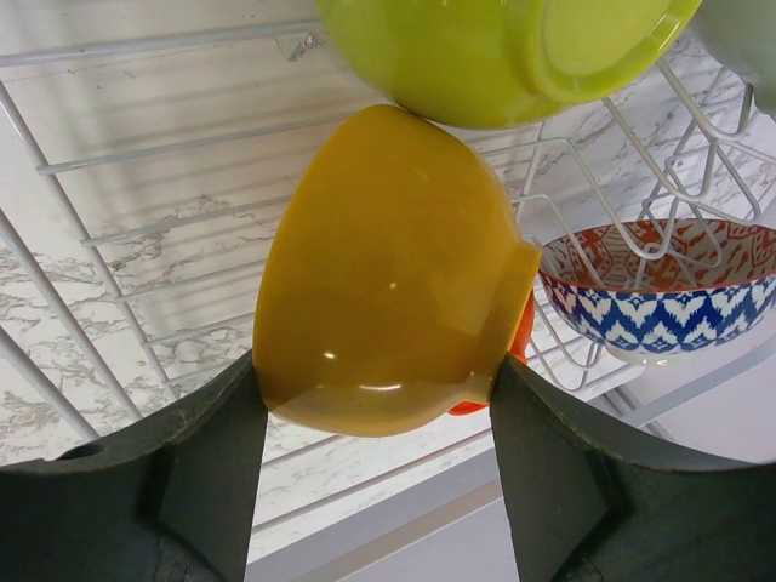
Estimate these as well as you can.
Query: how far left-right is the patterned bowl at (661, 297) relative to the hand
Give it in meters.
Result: That's 0.117 m to the right.
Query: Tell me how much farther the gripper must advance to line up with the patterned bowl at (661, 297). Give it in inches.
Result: Looks like 1.7 in.
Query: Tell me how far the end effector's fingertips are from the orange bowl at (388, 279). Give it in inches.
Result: The gap is 1.6 in.
